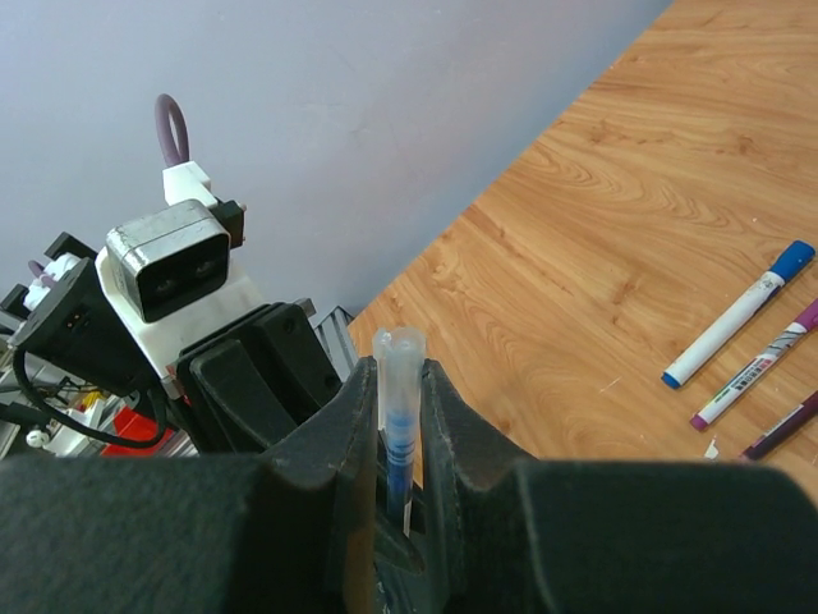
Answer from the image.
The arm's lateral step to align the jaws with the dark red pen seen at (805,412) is 259 mm to the right.
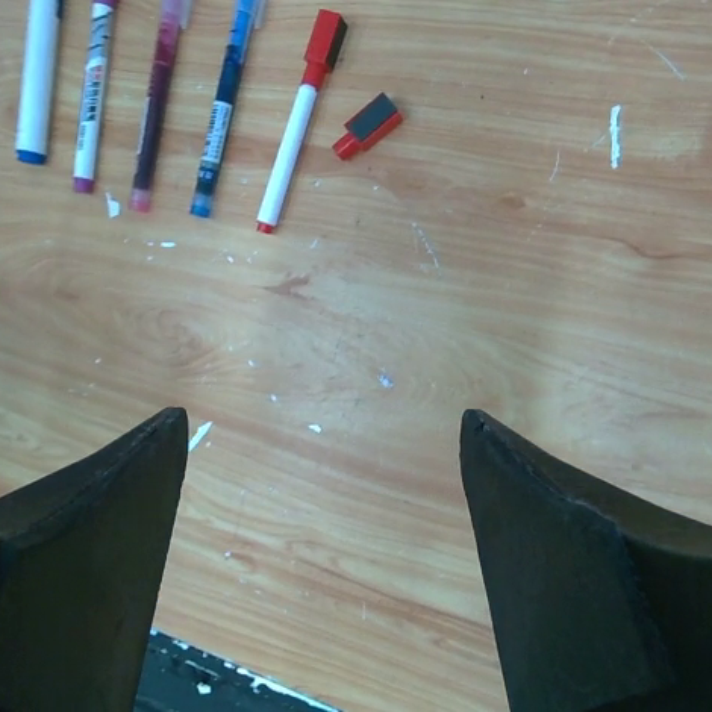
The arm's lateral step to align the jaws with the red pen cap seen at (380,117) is 30 mm to the right.
